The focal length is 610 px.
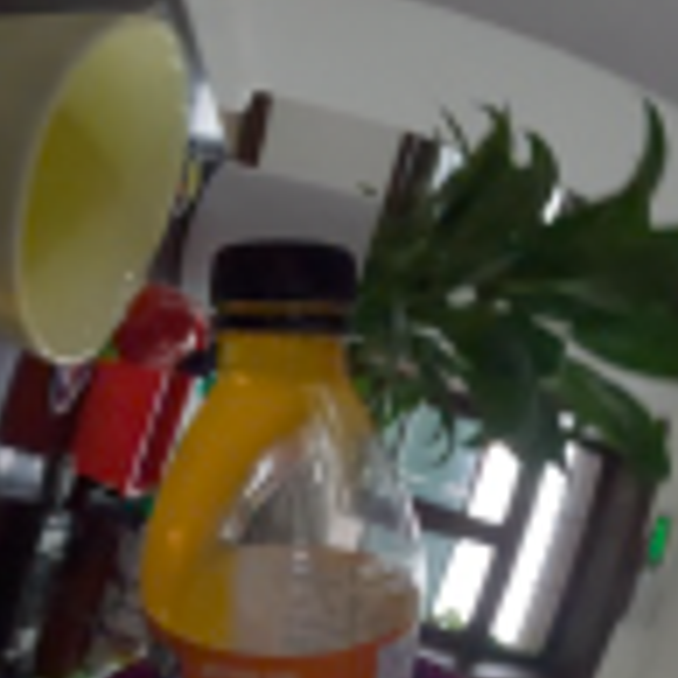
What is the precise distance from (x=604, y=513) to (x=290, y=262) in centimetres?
408.9

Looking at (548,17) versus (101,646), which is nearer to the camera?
(101,646)

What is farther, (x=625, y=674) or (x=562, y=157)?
(x=625, y=674)

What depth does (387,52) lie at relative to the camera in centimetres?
120.5

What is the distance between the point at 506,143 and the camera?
1.821 ft

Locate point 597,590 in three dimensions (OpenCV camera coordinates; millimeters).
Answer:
(1644, 1498, 3309)

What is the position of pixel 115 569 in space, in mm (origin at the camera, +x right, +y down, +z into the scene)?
(-186, 192, 462)

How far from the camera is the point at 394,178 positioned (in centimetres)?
344.0

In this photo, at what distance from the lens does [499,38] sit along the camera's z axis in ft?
3.452

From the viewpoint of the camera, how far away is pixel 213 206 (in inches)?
21.12

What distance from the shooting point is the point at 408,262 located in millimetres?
537

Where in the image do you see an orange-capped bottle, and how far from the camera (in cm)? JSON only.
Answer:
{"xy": [290, 604], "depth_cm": 8.7}

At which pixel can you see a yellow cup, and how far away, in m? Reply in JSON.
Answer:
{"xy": [3, 178], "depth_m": 0.107}

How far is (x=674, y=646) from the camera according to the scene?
2.823 meters

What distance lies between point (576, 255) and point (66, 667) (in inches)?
21.09

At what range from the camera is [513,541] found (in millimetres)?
3621

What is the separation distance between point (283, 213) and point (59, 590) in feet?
1.211

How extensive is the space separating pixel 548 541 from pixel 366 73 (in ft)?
10.788

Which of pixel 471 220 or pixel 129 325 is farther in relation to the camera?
pixel 471 220
